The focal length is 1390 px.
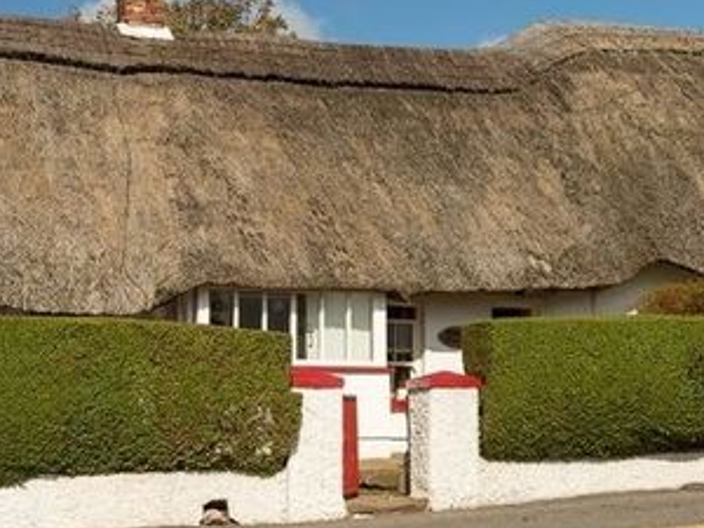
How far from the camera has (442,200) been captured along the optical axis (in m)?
21.1

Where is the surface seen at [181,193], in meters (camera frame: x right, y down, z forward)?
(-2.39, -0.99, 19.74)

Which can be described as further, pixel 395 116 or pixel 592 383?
pixel 395 116

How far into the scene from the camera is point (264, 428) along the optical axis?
14194 millimetres

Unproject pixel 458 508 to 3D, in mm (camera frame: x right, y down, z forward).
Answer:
(1140, 2604, 14805)

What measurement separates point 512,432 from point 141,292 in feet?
19.0

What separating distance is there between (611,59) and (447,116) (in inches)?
168

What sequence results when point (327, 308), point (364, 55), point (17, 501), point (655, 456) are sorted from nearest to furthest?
1. point (17, 501)
2. point (655, 456)
3. point (327, 308)
4. point (364, 55)

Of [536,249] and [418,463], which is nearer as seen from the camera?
[418,463]

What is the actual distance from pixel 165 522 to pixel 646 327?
5823 millimetres

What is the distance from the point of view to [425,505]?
14805 mm

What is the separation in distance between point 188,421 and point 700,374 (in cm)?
603

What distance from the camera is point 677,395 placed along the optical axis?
51.9 feet

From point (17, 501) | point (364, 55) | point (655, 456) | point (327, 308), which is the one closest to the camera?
point (17, 501)

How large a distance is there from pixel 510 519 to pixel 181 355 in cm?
367

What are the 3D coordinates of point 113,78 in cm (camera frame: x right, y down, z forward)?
(-377, -294, 2225)

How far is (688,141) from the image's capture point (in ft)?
77.7

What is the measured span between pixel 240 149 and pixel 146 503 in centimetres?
830

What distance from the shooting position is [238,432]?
1407cm

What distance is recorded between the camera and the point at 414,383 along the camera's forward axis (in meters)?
15.0

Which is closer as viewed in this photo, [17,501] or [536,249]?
[17,501]

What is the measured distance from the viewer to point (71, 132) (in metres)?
20.7

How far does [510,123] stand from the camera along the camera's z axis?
23555 mm
